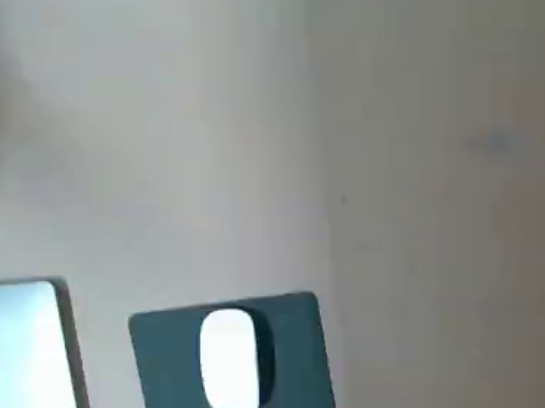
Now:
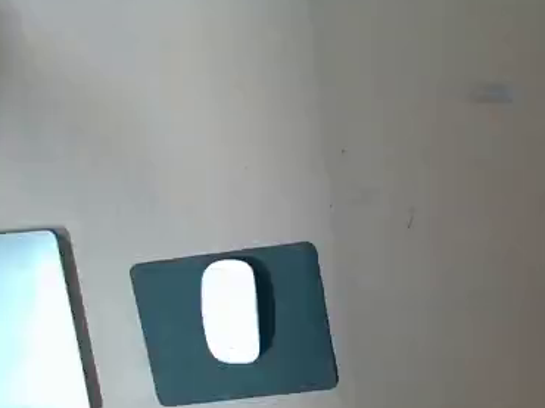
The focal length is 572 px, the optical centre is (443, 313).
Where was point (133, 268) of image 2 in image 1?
[131, 319]
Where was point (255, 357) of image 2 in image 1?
out of view
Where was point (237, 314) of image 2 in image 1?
[237, 365]
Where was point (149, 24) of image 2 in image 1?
[149, 76]
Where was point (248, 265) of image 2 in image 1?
[247, 314]
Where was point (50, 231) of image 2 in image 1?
[49, 282]
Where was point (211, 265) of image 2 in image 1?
[210, 315]
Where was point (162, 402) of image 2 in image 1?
out of view
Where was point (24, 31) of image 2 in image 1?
[26, 85]
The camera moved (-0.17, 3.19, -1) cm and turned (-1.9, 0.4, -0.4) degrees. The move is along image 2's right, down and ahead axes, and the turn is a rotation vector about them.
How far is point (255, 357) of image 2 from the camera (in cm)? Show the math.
Same point in image 1: out of view, so can't triangulate
Depth by eye ~ 61.2 cm
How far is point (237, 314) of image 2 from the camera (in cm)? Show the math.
Same point in image 1: (237, 365)
Lens distortion: small
With the camera's turn undone = (237, 365) rotated by (1.9, -0.4, 0.4) degrees = (233, 345)
Parallax in y = 345 - 314 = 31 px
Pixels from centre = 345 - 313 = 32 px
Depth = (focal length * move down - pixels from centre * move ahead) / parallax = (572 * 3.19 - 32 * (-1)) / 31 = (1824.68 - (-32)) / 31 = 1856.68 / 31 = 59.9 cm
